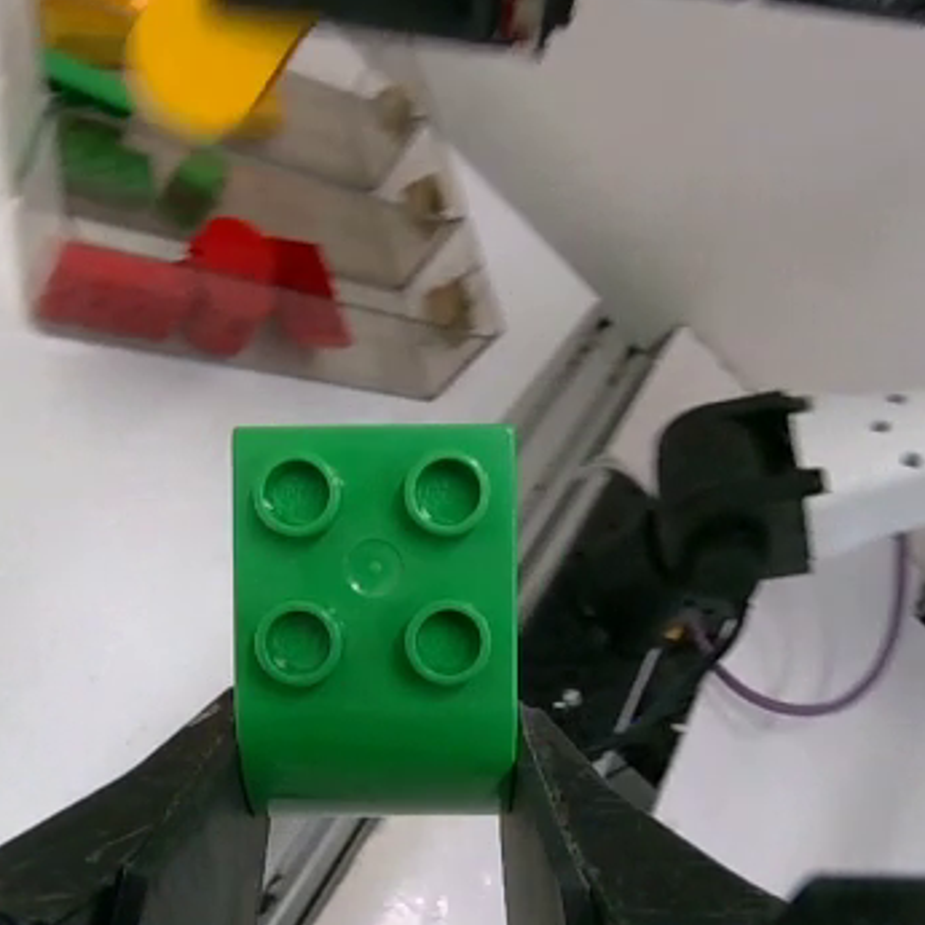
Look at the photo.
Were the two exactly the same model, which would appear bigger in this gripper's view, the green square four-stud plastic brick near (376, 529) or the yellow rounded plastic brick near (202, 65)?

the green square four-stud plastic brick

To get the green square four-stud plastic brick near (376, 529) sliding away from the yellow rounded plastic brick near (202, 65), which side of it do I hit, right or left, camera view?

left

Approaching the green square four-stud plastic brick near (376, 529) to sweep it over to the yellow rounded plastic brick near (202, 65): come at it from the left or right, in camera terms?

right

